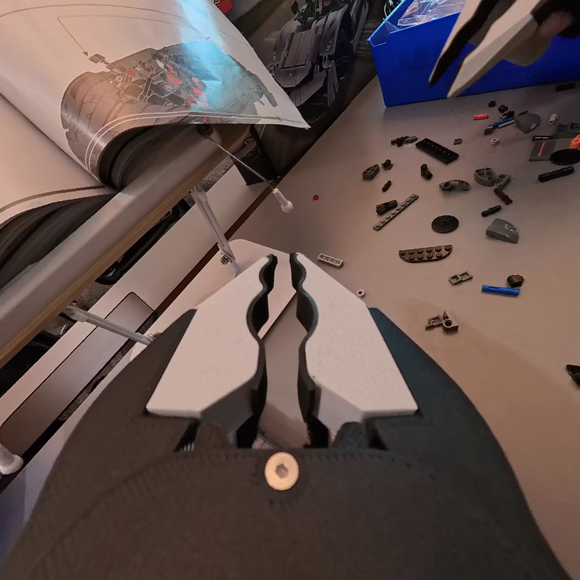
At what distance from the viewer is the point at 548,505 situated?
0.502 feet

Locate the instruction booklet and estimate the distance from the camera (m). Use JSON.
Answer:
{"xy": [67, 67], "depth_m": 0.151}

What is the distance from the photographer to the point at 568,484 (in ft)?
0.507

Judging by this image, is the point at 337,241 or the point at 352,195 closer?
the point at 337,241

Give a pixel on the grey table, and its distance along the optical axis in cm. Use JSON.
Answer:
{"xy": [404, 378], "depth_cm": 7.2}

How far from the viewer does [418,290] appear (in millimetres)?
253

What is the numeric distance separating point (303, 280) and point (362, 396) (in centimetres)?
5.5

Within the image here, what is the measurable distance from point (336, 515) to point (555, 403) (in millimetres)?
208

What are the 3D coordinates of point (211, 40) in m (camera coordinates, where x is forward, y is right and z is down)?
(0.223, -0.067, -0.214)

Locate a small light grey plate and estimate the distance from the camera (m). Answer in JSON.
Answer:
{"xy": [330, 260], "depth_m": 0.310}

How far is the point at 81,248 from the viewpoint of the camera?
16.8 centimetres

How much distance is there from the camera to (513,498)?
51 mm

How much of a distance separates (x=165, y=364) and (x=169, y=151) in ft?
0.579

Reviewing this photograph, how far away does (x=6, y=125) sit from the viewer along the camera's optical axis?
157 mm

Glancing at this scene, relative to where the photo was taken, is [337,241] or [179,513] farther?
[337,241]

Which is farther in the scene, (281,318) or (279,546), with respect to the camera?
(281,318)

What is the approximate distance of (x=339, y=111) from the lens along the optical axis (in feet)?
1.697

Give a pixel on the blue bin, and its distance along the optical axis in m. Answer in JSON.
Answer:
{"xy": [414, 67], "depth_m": 0.390}

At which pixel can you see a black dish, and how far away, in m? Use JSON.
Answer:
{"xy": [444, 224], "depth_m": 0.279}

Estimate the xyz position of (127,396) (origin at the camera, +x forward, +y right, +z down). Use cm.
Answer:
(6.6, -4.0, 2.6)

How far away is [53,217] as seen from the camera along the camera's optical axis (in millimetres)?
156

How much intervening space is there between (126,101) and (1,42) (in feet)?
0.262

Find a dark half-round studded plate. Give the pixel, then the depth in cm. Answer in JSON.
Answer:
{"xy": [425, 253], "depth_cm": 26.8}
